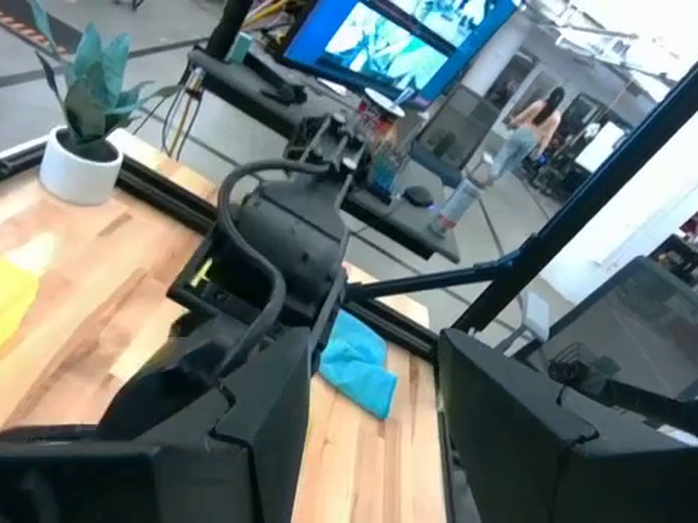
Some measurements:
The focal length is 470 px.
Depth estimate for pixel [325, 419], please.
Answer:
617 mm.
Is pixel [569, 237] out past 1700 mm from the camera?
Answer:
No.
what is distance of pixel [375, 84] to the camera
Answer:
1232 mm.
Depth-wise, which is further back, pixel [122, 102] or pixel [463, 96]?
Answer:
Pixel [463, 96].
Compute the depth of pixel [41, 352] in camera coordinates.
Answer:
470 mm.
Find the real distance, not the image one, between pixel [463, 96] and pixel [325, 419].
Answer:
3299 mm.
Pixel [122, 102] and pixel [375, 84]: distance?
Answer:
747 mm.
